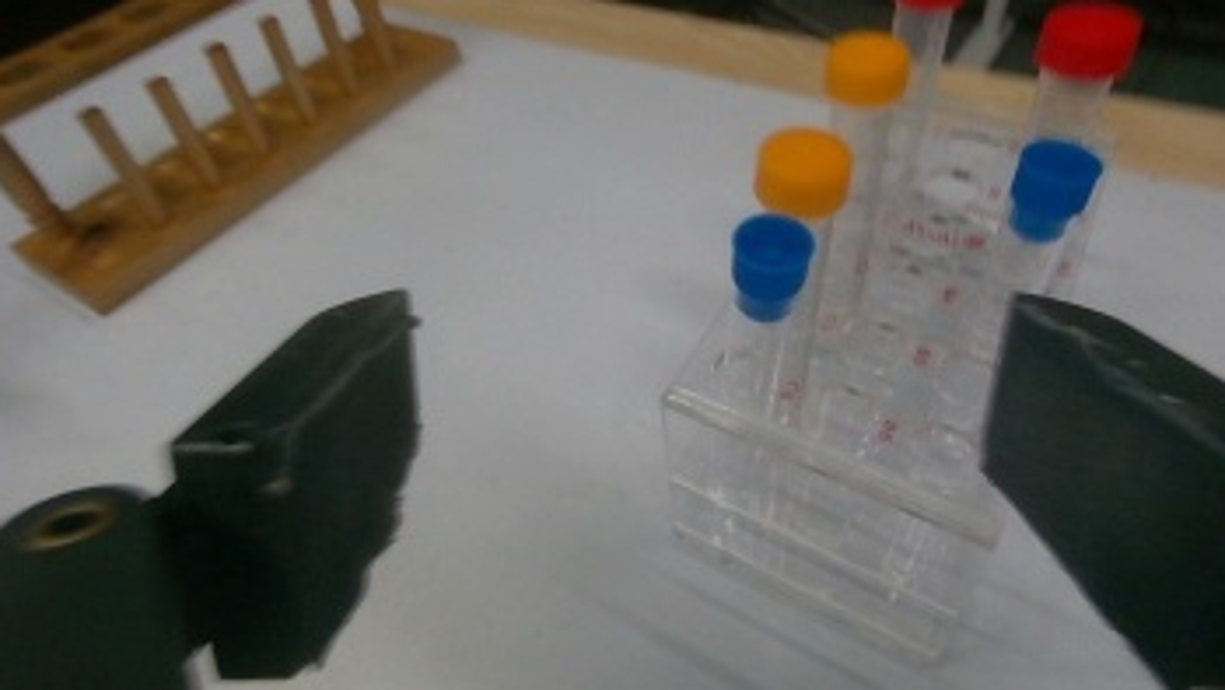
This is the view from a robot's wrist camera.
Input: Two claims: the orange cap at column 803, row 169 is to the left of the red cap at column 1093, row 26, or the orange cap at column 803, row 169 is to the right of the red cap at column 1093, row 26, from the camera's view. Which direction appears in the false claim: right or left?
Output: right
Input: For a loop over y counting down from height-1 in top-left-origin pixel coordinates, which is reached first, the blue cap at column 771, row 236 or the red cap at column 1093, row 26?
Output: the blue cap
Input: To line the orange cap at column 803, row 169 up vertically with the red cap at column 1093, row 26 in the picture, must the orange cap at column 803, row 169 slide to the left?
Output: no
